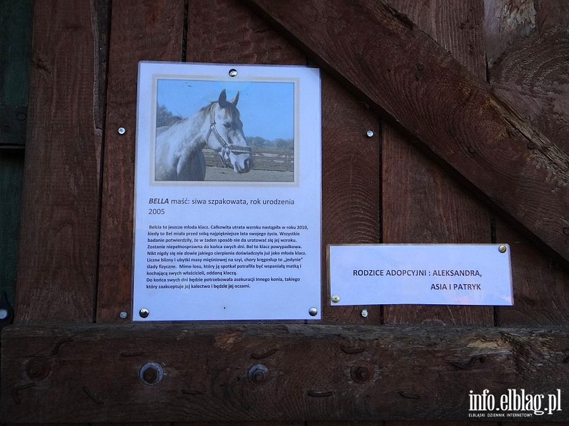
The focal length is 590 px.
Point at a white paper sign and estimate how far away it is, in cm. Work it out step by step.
Location: (227, 192)
Opposite edges: (226, 319), (229, 65)
Apparent span = √((229 - 226)² + (319 - 65)²) = 254 px
Real span ≈ 29.7 cm
Distance from the camera = focal length × real span / apparent span = 590 × 29.7 / 254 = 69.0 cm
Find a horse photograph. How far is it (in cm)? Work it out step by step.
Location: (224, 132)
Opposite edges: (155, 132), (293, 133)
Apparent span = √((293 - 155)² + (133 - 132)²) = 138 px
Real span ≈ 16.3 cm
Distance from the camera = focal length × real span / apparent span = 590 × 16.3 / 138 = 69.7 cm
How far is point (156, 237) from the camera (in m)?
0.682
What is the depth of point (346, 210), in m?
0.703
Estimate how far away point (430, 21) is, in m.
0.745
